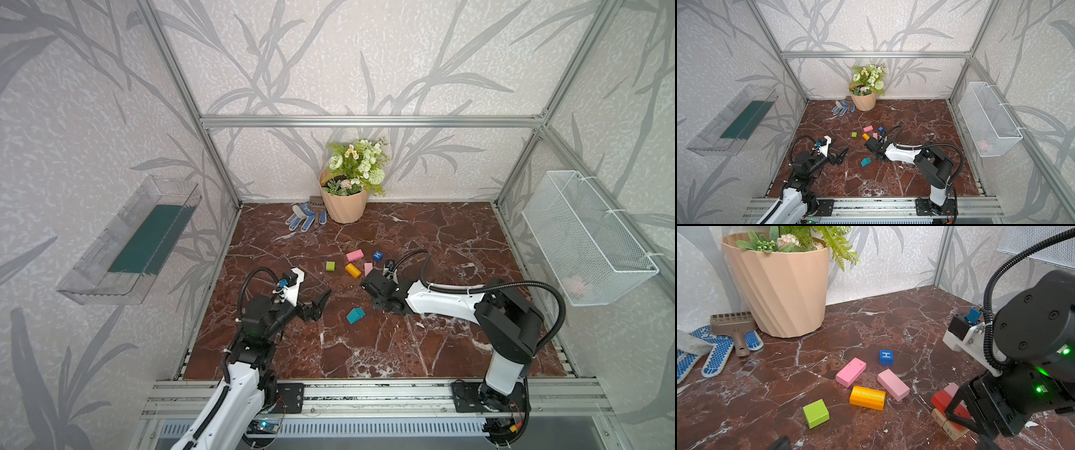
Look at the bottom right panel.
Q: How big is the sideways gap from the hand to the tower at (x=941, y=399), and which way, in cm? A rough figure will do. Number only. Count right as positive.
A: 10
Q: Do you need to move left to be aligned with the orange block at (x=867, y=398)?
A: yep
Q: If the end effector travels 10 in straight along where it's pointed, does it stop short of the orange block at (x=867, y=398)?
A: nope
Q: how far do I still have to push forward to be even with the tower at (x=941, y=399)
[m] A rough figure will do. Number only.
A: 0.18
